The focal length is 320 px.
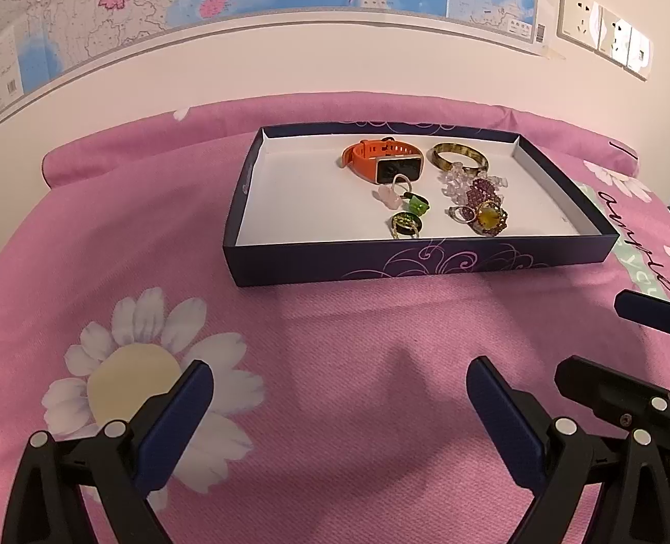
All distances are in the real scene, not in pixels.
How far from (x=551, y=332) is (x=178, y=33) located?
0.47 m

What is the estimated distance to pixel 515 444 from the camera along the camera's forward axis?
65mm

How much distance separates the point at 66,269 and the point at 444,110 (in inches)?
17.38

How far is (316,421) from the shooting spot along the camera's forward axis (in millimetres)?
131

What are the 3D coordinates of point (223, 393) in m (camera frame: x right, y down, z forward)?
(-0.054, 0.059, 0.138)

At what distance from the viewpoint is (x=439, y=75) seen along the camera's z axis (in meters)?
0.33

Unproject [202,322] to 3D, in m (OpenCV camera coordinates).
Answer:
(-0.075, 0.029, 0.166)

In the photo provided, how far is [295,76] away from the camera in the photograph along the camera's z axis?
32.8 cm

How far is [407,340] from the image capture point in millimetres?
160

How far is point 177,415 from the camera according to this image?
0.256ft

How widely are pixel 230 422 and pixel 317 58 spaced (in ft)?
1.23

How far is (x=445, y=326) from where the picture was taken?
0.17 meters

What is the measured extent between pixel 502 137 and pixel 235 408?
368 mm

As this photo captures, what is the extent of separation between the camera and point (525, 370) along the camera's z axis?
143 millimetres

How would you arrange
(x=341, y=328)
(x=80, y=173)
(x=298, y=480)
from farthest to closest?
(x=80, y=173) → (x=341, y=328) → (x=298, y=480)

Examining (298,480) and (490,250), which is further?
(490,250)

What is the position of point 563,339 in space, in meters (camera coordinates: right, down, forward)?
(0.140, 0.042, 0.154)

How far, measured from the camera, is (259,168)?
27.3 cm

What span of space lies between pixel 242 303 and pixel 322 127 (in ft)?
0.67

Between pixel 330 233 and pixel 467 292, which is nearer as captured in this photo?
pixel 467 292

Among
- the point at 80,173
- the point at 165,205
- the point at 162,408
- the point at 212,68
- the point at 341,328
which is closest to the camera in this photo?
the point at 162,408

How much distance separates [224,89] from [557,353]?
426mm
